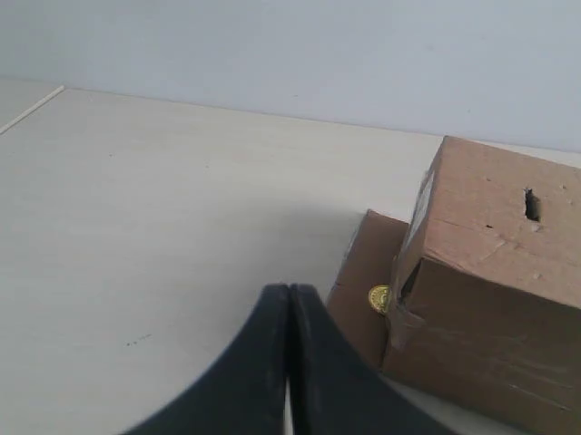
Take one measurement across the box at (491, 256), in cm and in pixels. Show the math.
Real size ≈ 21.5 cm
Edge pixels: (480, 410), (500, 149)
Apparent size = √((500 - 480)² + (410 - 149)²) = 262 px
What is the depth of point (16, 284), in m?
0.360
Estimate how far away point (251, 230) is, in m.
0.446
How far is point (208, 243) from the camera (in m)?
0.424
